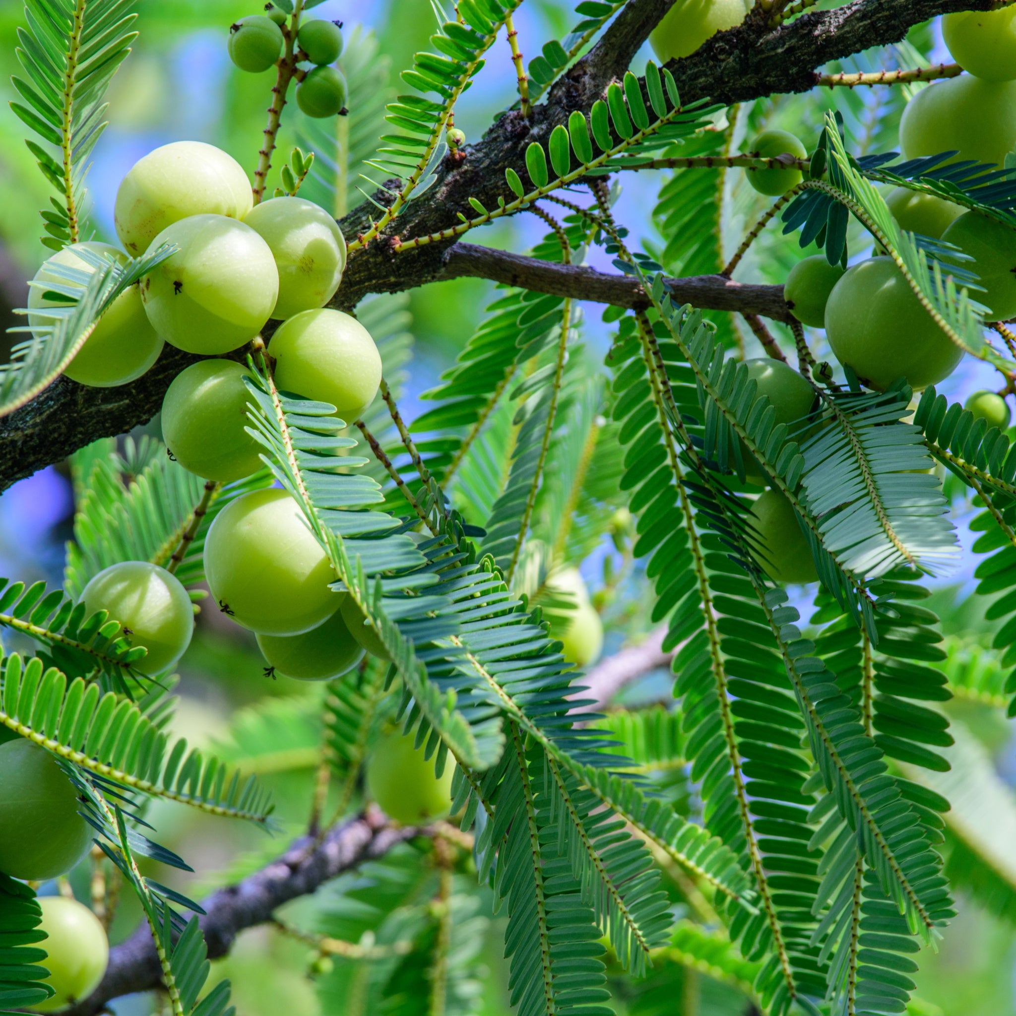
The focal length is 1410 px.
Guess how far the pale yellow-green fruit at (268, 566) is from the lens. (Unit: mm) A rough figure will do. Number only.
274
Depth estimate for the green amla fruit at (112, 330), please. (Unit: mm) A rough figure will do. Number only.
279
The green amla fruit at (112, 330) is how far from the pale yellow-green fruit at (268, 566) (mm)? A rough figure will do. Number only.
57
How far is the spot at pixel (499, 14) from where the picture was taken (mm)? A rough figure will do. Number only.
297
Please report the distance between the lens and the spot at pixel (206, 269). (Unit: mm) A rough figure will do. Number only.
268
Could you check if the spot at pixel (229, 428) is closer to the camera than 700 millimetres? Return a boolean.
True
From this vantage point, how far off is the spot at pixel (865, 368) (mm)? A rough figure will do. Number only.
297
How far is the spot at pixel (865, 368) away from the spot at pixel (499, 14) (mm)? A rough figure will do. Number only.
108
